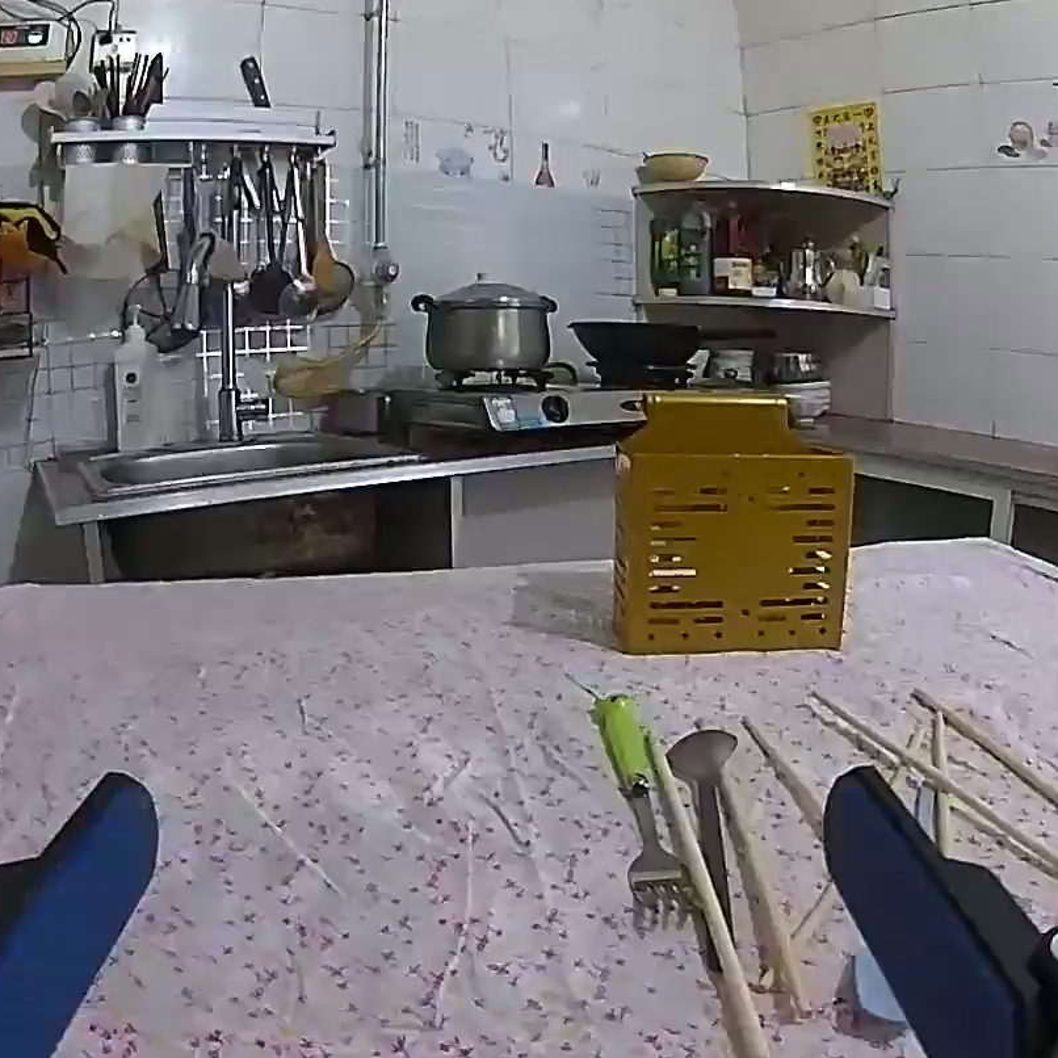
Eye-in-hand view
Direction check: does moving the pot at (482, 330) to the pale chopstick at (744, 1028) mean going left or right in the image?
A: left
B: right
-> B
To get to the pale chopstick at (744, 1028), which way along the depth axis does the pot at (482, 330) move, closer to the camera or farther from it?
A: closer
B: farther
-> A
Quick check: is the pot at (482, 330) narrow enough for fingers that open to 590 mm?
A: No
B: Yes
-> B
